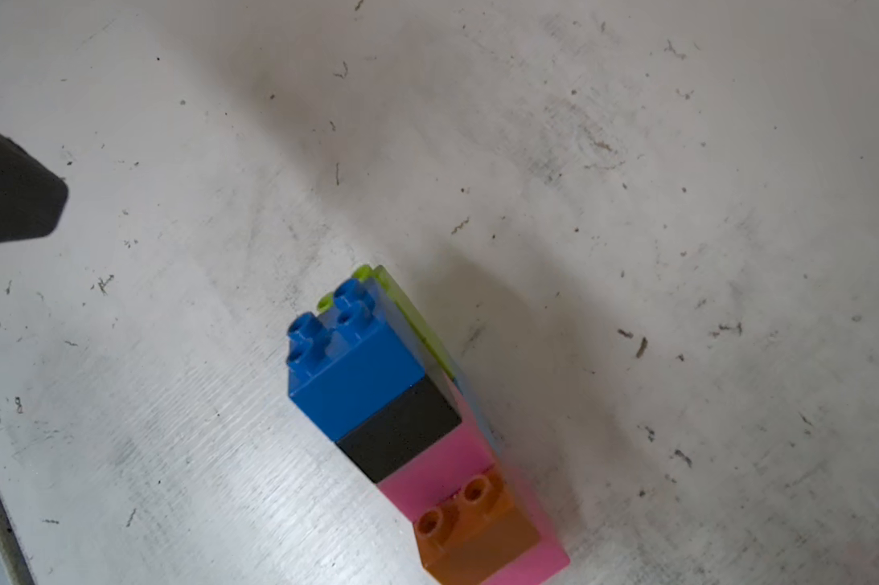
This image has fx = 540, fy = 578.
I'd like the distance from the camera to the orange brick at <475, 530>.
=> I'd say 15.3 centimetres.
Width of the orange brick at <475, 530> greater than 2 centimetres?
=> yes
